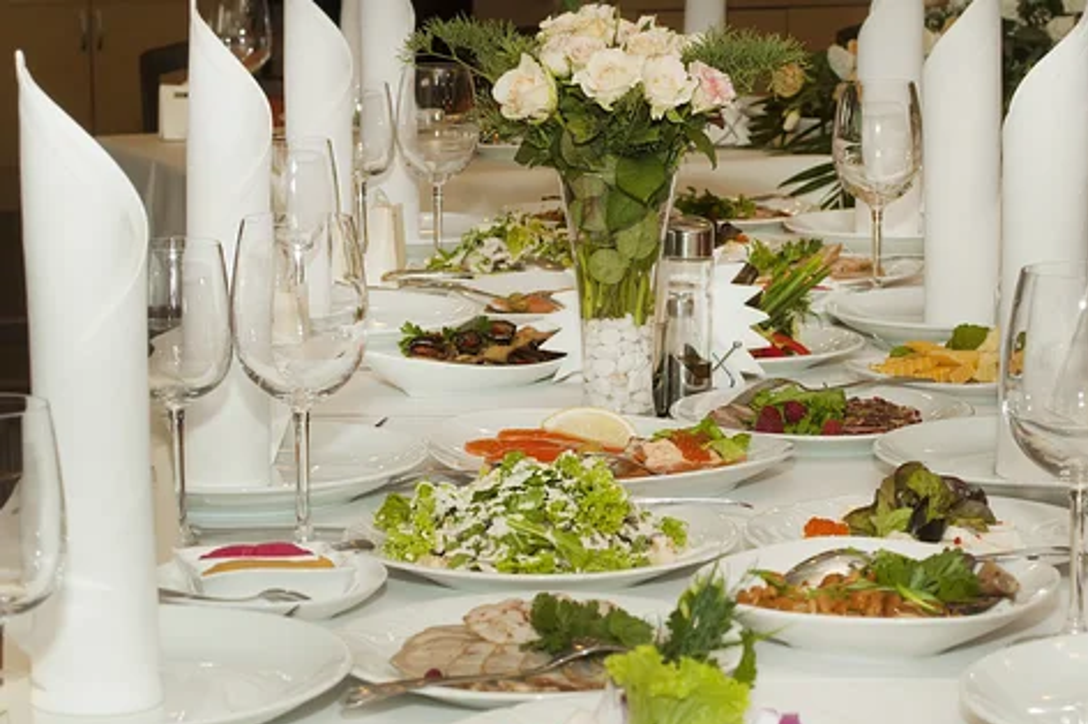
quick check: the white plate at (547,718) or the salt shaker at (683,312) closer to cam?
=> the white plate
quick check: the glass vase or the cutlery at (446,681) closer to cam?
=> the cutlery
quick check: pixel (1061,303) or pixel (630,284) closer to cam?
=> pixel (1061,303)
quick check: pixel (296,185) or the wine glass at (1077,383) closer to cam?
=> the wine glass at (1077,383)
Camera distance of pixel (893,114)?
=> 3.14m
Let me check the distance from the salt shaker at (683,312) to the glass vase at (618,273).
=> 0.08m
